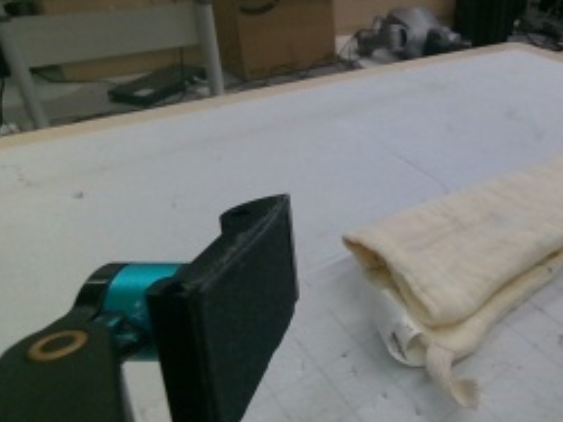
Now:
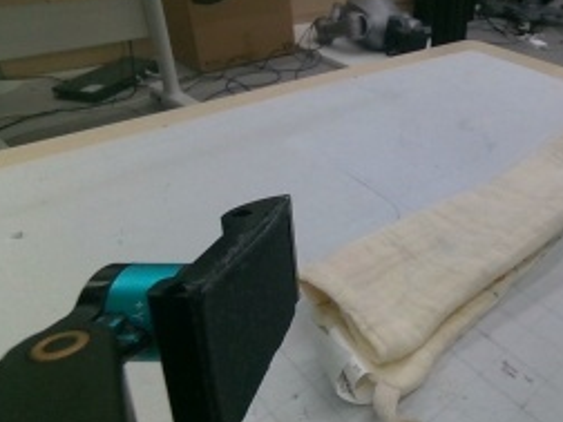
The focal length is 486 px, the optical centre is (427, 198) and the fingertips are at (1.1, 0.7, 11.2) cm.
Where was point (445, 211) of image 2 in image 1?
[497, 187]
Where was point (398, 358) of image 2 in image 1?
[451, 322]
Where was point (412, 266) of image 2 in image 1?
[463, 237]
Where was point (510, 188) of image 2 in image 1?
out of view
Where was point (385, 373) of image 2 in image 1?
[437, 336]
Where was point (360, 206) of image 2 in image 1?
[408, 183]
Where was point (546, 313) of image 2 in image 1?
out of view
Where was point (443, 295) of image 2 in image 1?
[497, 264]
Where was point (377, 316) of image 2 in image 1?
[430, 280]
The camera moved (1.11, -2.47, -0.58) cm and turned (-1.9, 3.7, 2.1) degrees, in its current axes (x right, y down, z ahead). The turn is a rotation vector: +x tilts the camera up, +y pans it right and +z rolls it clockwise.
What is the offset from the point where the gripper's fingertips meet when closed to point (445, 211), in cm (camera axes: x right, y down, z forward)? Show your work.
Same point in image 1: (497, 187)
Lens distortion: small
With the camera's turn undone = (497, 187) rotated by (1.9, -3.7, -2.1) degrees = (465, 169)
Parallax in y = 169 - 211 = -42 px
Pixels from centre = 169 - 198 = -29 px
Depth = (focal length * move down - pixels from centre * move ahead) / parallax = (486 * (-2.47) - (-29) * (-0.58)) / (-42) = (-1200.42 - 16.82) / (-42) = -1217.24 / (-42) = 29.0 cm
Right of the camera = (x - centre x) * depth / focal length = (445 - 427) * 29.0 / 486 = 1.1 cm
Down from the camera = (y - centre y) * depth / focal length = (211 - 198) * 29.0 / 486 = 0.8 cm
Offset = (right, down, depth) - fingertips = (1.1, 0.8, 29.0) - (1.1, 0.7, 11.2) = (0.0, 0.1, 17.8) cm
Between the fingers? no
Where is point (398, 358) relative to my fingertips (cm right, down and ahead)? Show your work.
Same point in image 1: (451, 322)
Lens distortion: small
With the camera's turn undone = (451, 322) rotated by (1.9, -3.7, -2.1) degrees = (424, 304)
Parallax in y = 304 - 358 = -54 px
Pixels from centre = 304 - 198 = 106 px
Depth = (focal length * move down - pixels from centre * move ahead) / parallax = (486 * (-2.47) - 106 * (-0.58)) / (-54) = (-1200.42 - (-61.48)) / (-54) = -1138.94 / (-54) = 21.1 cm
Right of the camera = (x - centre x) * depth / focal length = (398 - 427) * 21.1 / 486 = -1.3 cm
Down from the camera = (y - centre y) * depth / focal length = (358 - 198) * 21.1 / 486 = 6.9 cm
Offset = (right, down, depth) - fingertips = (-1.3, 6.9, 21.1) - (1.1, 0.7, 11.2) = (-2.4, 6.2, 9.9) cm
Between the fingers? no
